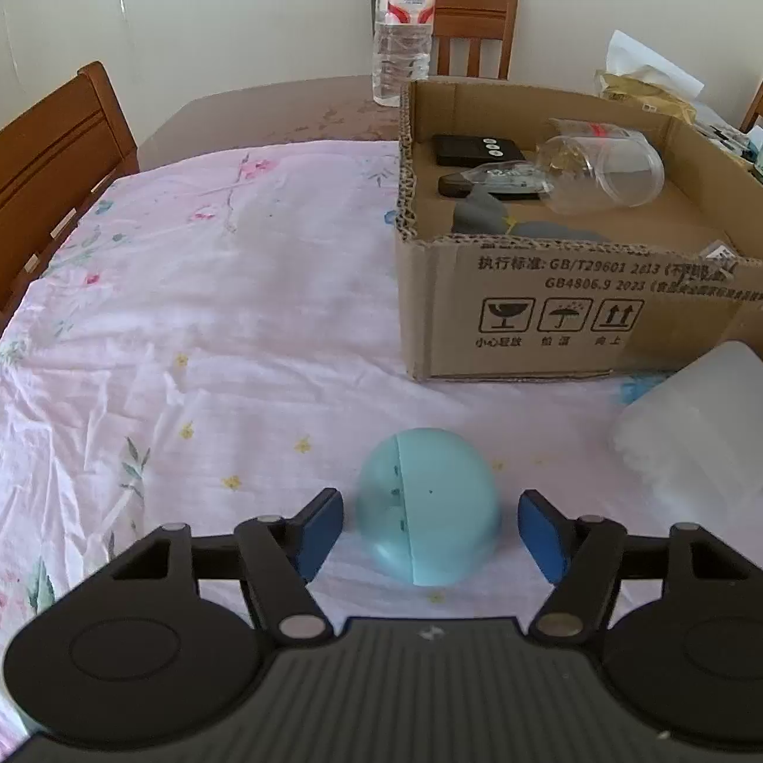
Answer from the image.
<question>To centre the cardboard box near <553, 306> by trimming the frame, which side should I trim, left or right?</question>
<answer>left</answer>
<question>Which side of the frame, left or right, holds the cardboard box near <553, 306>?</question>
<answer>right</answer>
